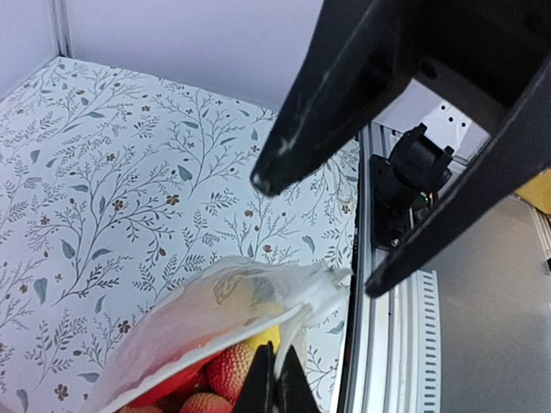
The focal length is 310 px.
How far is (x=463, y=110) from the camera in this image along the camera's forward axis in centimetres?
10.0

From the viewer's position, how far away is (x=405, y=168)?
15.68 inches

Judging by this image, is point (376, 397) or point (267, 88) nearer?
point (376, 397)

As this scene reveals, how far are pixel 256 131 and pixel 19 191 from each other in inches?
15.54

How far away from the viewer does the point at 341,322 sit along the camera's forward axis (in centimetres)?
35.7

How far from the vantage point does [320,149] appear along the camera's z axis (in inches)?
3.37

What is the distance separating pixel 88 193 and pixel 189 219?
5.87 inches

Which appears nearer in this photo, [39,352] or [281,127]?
[281,127]

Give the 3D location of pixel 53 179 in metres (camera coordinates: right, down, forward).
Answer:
(-0.318, -0.037, 0.371)

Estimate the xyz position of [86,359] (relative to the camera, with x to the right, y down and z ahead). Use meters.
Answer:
(-0.196, 0.161, 0.260)

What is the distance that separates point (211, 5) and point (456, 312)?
0.663 m

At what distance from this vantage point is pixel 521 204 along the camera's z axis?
620 mm

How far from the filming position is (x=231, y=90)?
0.619 metres

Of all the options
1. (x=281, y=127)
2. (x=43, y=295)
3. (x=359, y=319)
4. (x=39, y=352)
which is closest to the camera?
(x=281, y=127)

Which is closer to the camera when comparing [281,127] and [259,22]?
[281,127]

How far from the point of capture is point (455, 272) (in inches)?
17.41

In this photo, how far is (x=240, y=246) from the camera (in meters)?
0.388

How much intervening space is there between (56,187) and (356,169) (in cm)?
47.9

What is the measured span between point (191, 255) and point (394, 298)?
0.887 feet

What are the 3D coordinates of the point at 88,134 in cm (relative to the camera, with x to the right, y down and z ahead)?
(-30.1, -11.4, 43.4)

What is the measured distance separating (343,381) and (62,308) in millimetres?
330

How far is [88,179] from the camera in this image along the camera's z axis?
38.7 cm

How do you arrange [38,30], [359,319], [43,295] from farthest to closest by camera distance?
[38,30]
[359,319]
[43,295]
